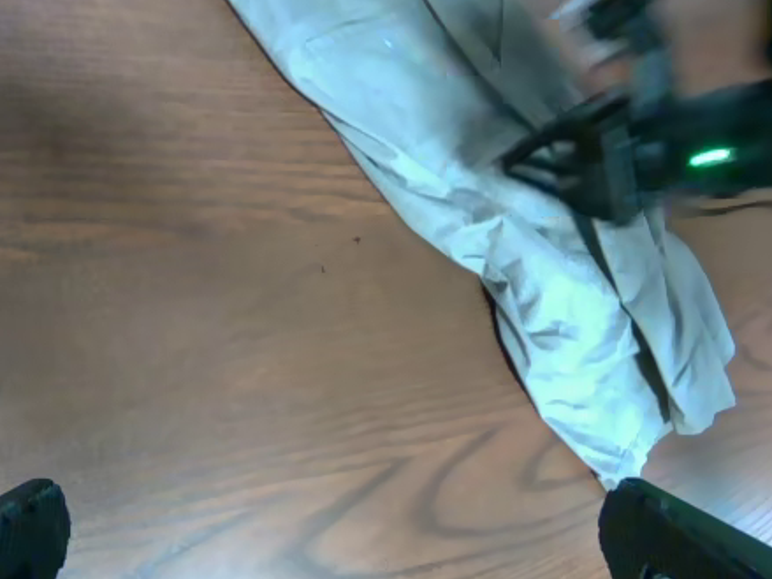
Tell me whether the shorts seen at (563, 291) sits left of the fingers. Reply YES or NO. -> NO
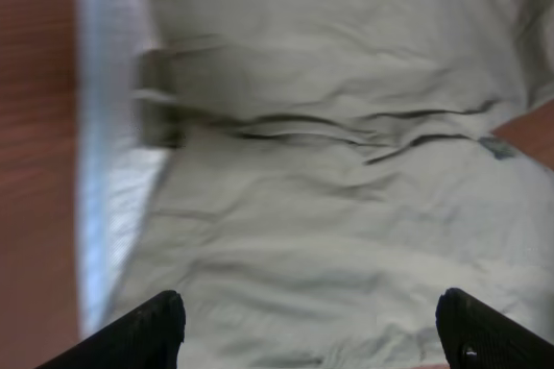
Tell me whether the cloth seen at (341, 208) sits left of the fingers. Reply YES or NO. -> NO
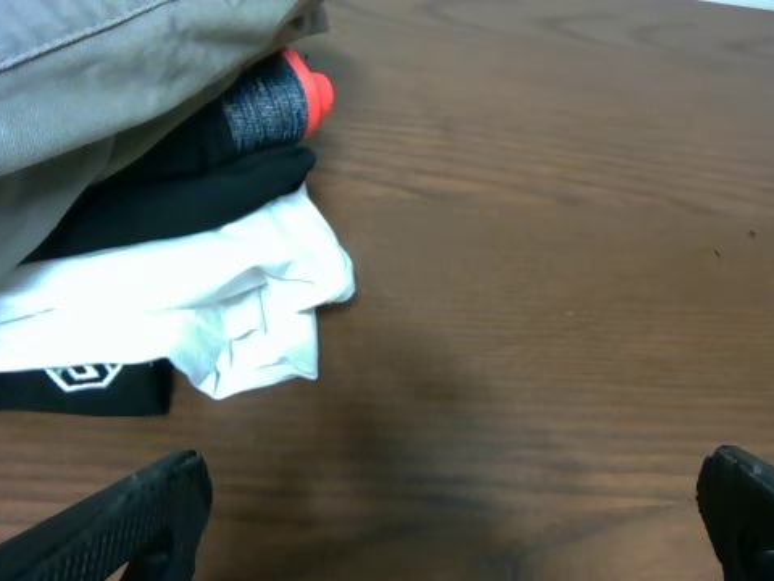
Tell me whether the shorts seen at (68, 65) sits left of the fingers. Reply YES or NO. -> YES
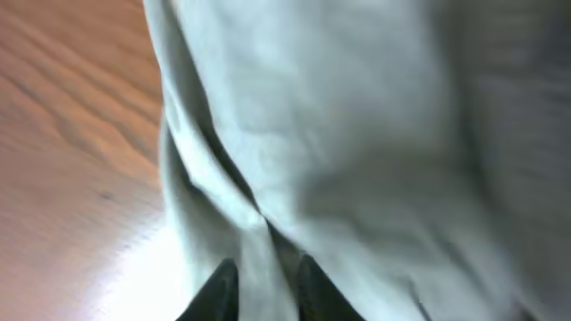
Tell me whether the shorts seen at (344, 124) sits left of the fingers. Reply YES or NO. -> NO
